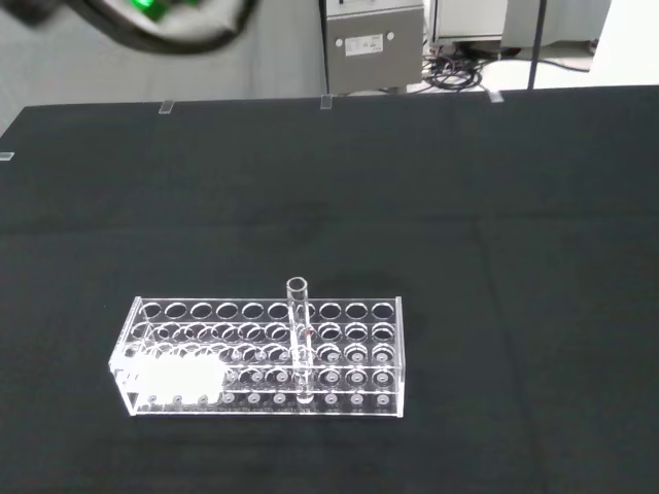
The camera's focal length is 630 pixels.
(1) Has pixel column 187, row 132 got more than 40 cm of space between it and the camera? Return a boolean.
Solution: True
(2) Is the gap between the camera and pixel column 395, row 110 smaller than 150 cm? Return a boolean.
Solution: True
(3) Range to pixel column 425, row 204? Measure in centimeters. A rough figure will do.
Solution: Around 80 cm.
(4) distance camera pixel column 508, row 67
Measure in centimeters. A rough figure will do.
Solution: Around 263 cm.
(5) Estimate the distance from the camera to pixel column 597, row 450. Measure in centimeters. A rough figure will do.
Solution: Around 54 cm.
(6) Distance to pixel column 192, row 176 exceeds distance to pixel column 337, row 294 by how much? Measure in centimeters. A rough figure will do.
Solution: Around 19 cm.
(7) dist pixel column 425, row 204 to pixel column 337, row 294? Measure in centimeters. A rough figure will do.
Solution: Around 20 cm.
